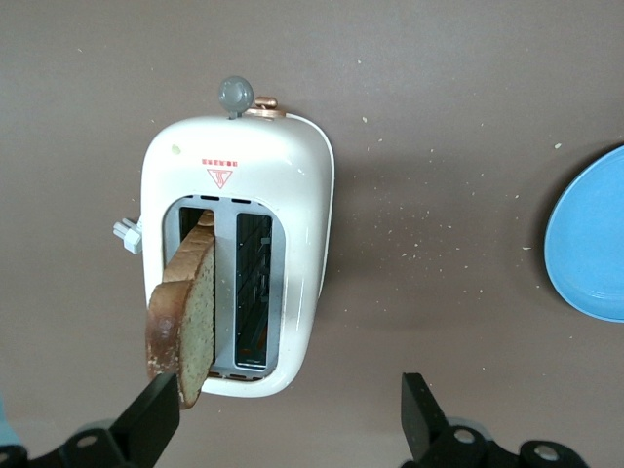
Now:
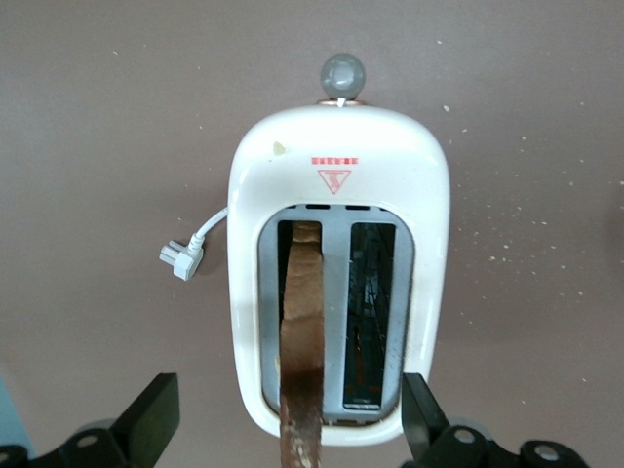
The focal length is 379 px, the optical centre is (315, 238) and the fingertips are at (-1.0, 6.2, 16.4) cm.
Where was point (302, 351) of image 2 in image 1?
[165, 305]
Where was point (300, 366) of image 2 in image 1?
[162, 316]
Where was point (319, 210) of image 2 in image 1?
[211, 200]
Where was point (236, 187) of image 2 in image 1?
[146, 178]
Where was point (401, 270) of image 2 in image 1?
[276, 254]
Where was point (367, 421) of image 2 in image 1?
[254, 377]
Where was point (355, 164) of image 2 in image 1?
[235, 166]
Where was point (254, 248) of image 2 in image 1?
[160, 227]
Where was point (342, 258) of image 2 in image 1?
[230, 241]
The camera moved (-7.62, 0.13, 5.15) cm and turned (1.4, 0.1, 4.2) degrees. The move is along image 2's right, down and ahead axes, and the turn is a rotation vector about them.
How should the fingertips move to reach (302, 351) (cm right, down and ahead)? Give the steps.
Match in image 1: (165, 305)
Lens distortion: small
Without the rotation = (165, 305) rotated by (-1.4, -0.1, -4.2) degrees = (169, 326)
Parallax in x = 169 − 302 = -133 px
Pixels from centre = 169 − 315 = -146 px
Depth = (focal length × move right − pixels from centre × move ahead) ÷ parallax = (379 × (-7.62) − (-146) × 5.15) ÷ (-133) = (-2887.98 − (-751.9)) ÷ (-133) = -2136.08 ÷ (-133) = 16.1 cm
Right of the camera = (x − centre x) × depth ÷ focal length = (302 − 315) × 16.1 ÷ 379 = -0.6 cm
Down from the camera = (y − centre y) × depth ÷ focal length = (351 − 238) × 16.1 ÷ 379 = 4.8 cm
From the fingertips = (right, down, depth) − fingertips = (-0.6, 4.8, 16.1) − (-1.0, 6.2, 16.4) = (0.4, -1.4, -0.3) cm
Between the fingers? maybe
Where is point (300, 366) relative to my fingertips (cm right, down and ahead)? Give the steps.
Match in image 1: (162, 316)
Lens distortion: small
Without the rotation = (162, 316) rotated by (-1.4, -0.1, -4.2) degrees = (167, 337)
Parallax in x = 167 − 300 = -133 px
Pixels from centre = 167 − 315 = -148 px
Depth = (focal length × move right − pixels from centre × move ahead) ÷ parallax = (379 × (-7.62) − (-148) × 5.15) ÷ (-133) = (-2887.98 − (-762.2)) ÷ (-133) = -2125.78 ÷ (-133) = 16.0 cm
Right of the camera = (x − centre x) × depth ÷ focal length = (300 − 315) × 16.0 ÷ 379 = -0.6 cm
Down from the camera = (y − centre y) × depth ÷ focal length = (366 − 238) × 16.0 ÷ 379 = 5.4 cm
From the fingertips = (right, down, depth) − fingertips = (-0.6, 5.4, 16.0) − (-1.0, 6.2, 16.4) = (0.4, -0.8, -0.4) cm
Between the fingers? yes
